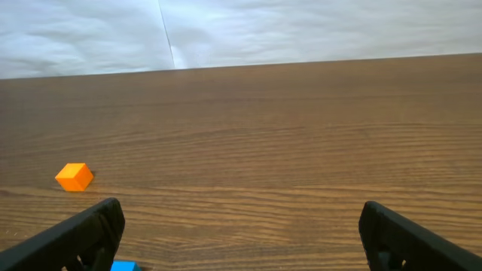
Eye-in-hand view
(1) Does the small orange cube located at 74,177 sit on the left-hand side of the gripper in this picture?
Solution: Yep.
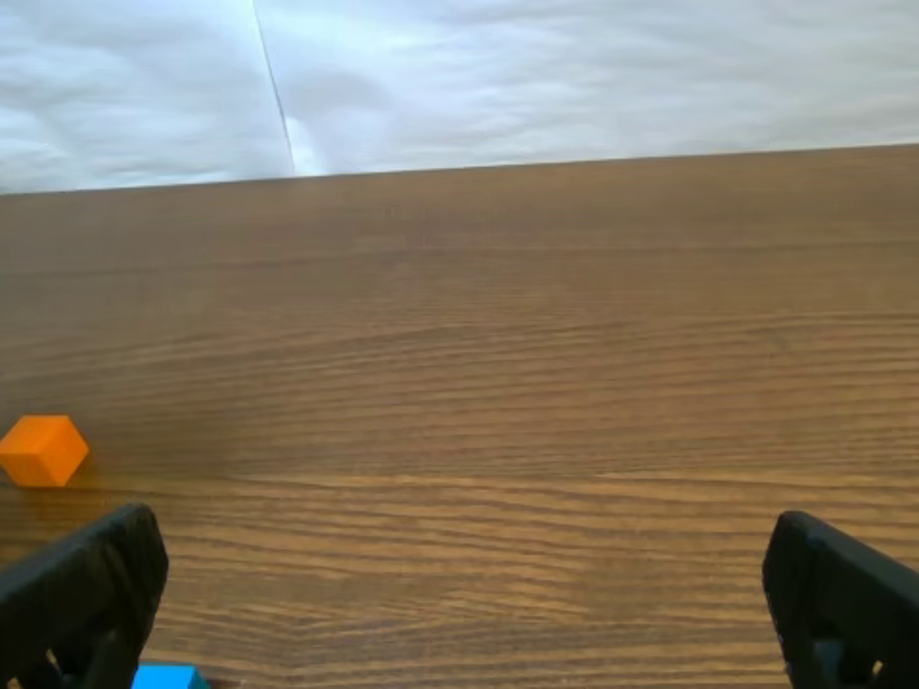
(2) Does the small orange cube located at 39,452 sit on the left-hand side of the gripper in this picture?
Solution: Yep.
